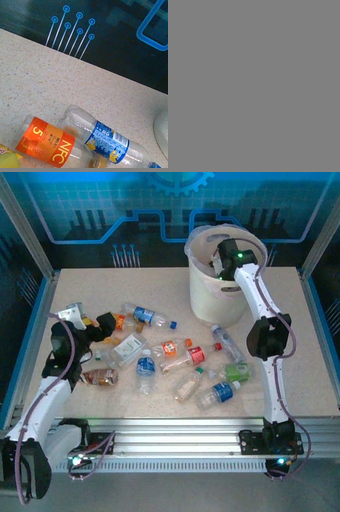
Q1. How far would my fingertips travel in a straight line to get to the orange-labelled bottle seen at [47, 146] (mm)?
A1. 183 mm

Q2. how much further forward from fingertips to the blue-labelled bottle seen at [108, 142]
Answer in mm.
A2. 180 mm

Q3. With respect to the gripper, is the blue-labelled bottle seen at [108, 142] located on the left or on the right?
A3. right

